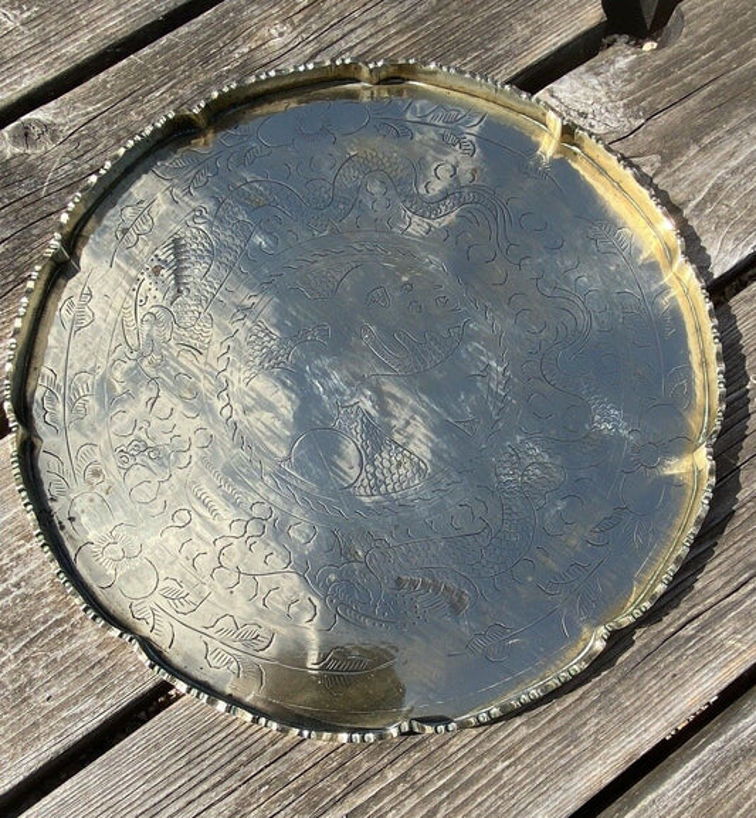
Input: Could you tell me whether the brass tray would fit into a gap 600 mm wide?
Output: yes
